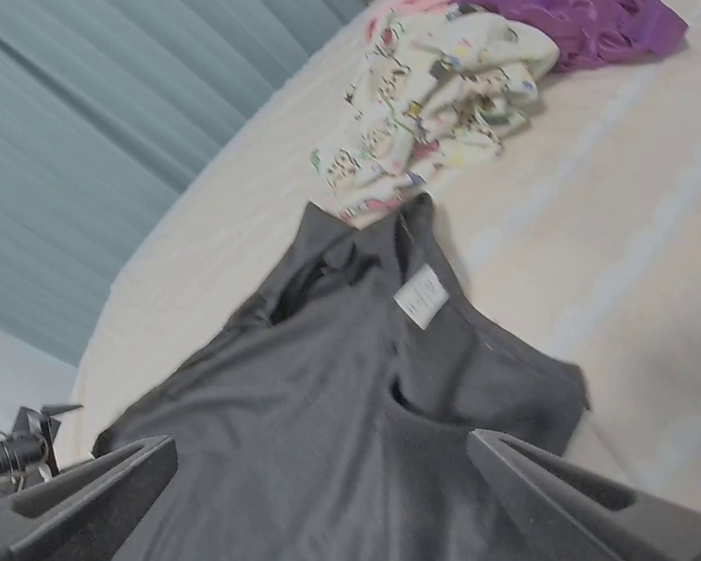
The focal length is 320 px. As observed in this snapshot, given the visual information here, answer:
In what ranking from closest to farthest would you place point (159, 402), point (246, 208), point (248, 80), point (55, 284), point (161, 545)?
point (161, 545), point (159, 402), point (246, 208), point (248, 80), point (55, 284)

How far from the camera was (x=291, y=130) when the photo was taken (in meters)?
0.615

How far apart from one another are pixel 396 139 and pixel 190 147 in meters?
1.446

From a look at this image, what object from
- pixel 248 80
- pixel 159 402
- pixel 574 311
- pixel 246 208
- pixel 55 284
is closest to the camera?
pixel 574 311

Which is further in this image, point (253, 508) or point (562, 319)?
point (253, 508)

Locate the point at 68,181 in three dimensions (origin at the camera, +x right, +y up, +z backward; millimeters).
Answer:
(-1408, 507, -1208)

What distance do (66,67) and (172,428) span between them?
162.7 cm

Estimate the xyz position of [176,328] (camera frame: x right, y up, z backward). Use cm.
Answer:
(-27.5, -7.7, -46.2)

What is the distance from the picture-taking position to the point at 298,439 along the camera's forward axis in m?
0.210

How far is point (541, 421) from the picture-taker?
13.0 cm

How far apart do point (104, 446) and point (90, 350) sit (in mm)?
733

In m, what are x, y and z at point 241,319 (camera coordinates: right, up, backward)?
(-0.116, -0.042, -0.330)

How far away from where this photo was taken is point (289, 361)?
0.256 metres

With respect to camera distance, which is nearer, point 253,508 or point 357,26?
point 253,508

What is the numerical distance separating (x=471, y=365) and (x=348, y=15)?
162.9 cm

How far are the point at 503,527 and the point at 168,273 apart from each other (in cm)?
73.6

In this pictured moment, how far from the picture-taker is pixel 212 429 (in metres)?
0.270

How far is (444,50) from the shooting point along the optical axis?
8.47 inches

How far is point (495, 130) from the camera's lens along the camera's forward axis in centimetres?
23.3

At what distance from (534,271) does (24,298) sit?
255.5cm

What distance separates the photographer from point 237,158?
0.821 meters

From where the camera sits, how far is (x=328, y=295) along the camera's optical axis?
26.7 cm

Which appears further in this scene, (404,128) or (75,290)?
(75,290)
